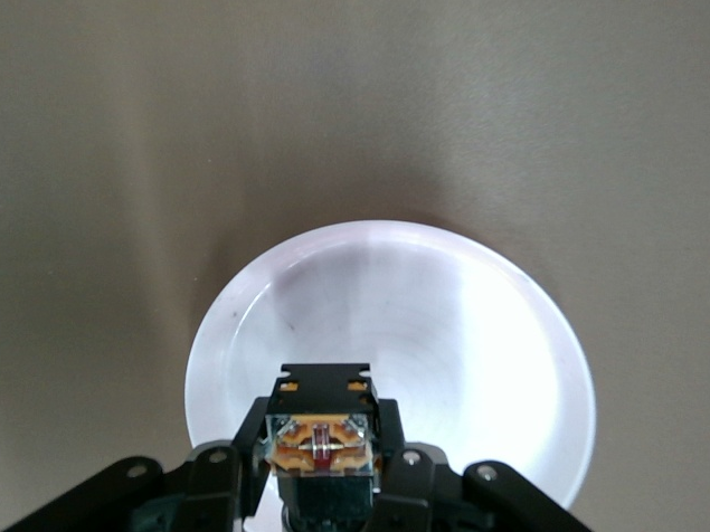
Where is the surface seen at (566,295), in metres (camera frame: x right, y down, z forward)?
(0.093, 0.013, 0.188)

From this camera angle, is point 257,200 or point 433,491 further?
point 257,200

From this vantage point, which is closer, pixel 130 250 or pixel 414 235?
pixel 414 235

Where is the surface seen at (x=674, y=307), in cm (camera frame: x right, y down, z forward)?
(13.9, 1.8, 18.5)

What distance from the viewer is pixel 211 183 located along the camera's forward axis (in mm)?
192

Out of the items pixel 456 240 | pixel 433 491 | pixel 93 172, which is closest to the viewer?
pixel 433 491

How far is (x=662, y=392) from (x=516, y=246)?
0.097 metres

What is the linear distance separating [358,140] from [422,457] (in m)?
0.125

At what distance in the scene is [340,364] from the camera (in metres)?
0.161

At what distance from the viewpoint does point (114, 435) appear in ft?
0.741

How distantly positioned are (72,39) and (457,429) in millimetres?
244

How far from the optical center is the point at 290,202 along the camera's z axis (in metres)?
0.190

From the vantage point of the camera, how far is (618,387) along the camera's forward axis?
0.195 metres

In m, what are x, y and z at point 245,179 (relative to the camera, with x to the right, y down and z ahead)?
(-0.048, -0.038, 0.190)

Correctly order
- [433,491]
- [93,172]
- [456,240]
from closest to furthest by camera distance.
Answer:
[433,491] < [456,240] < [93,172]

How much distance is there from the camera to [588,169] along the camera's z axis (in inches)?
6.93

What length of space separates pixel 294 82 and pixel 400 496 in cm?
15.7

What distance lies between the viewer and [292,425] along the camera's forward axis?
5.06 inches

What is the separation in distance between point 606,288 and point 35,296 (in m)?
0.269

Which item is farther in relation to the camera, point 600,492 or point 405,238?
point 600,492

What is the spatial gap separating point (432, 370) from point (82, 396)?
0.180 m

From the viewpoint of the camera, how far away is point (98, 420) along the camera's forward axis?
0.225m

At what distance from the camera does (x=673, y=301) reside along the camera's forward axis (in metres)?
0.184
